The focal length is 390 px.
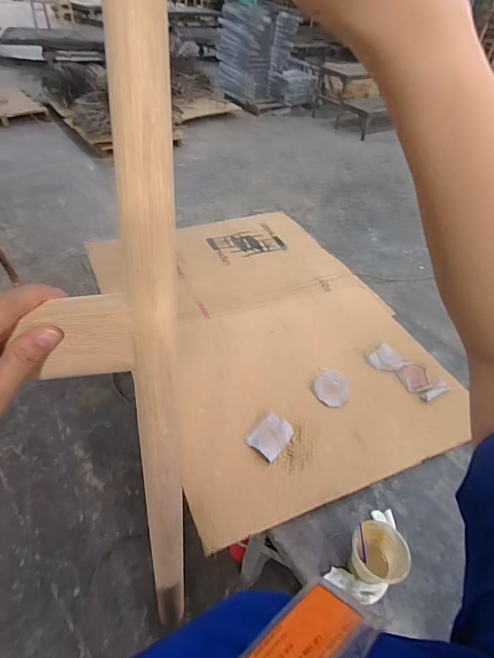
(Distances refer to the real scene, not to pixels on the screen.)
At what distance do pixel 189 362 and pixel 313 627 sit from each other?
0.97 m

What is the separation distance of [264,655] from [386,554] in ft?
2.16

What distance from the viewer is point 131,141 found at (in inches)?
8.87

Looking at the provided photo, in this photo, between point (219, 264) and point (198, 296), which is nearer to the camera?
point (198, 296)

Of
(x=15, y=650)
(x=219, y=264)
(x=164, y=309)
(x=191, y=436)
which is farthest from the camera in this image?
(x=219, y=264)

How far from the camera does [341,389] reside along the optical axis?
121.1 centimetres

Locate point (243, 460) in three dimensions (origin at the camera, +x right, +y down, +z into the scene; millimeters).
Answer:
(-9, 343, 1006)

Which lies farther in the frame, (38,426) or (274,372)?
(38,426)

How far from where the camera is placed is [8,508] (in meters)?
1.48

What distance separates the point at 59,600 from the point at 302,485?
96.0 centimetres

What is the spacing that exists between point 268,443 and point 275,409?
127 mm

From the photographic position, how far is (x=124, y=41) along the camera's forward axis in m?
0.20

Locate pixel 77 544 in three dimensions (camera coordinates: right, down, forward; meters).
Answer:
(-0.616, 0.783, 1.405)

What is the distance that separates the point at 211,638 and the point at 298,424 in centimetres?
82.9

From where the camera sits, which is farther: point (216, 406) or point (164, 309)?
point (216, 406)

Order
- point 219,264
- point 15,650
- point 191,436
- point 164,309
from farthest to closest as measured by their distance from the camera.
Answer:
point 219,264 → point 15,650 → point 191,436 → point 164,309

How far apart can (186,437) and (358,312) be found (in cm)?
82.3

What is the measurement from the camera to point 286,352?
1318mm

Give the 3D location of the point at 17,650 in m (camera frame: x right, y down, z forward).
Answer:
(-0.699, 0.979, 1.180)

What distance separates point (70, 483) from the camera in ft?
5.11

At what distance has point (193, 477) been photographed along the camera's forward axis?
3.147 feet

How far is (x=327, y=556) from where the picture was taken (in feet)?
2.86

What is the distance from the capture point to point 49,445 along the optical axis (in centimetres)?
167.6
